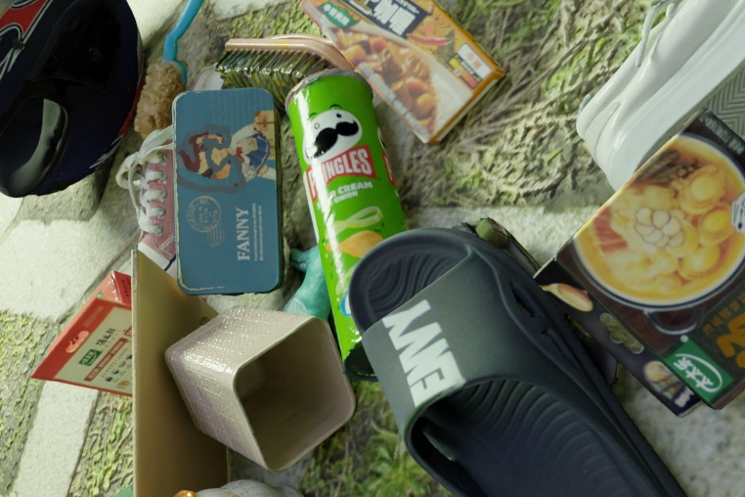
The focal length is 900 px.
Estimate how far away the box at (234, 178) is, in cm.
74.5
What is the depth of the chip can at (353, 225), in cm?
66.6
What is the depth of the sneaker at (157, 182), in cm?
84.9
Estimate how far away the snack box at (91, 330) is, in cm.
80.8
